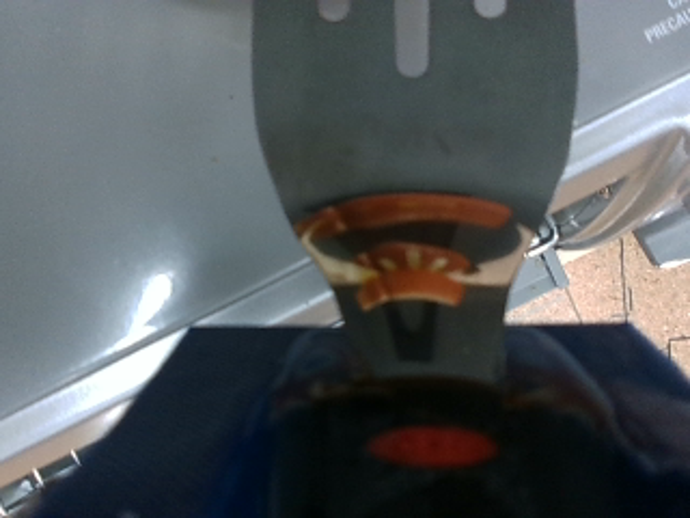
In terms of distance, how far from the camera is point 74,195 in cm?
15.5

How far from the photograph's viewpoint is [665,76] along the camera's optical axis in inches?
5.84

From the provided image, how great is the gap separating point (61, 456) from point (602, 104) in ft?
0.518

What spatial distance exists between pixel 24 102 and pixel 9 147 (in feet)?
0.037

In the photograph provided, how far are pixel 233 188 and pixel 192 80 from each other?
2.6 cm

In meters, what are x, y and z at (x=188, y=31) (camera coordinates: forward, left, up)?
(0.151, 0.038, 0.052)

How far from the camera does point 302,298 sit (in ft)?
0.507

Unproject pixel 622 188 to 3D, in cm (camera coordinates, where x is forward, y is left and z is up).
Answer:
(18.5, -7.4, 1.9)

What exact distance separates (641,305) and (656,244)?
129 mm

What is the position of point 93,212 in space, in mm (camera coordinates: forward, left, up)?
(155, 61, 11)

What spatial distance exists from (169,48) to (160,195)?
0.033 metres

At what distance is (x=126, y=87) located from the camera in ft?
0.501

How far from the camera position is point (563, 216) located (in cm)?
25.4

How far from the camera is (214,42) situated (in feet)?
0.495

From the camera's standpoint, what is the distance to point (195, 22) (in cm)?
15.1

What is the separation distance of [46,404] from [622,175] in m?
0.152

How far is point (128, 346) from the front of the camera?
0.156m

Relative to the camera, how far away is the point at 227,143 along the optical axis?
0.153 metres
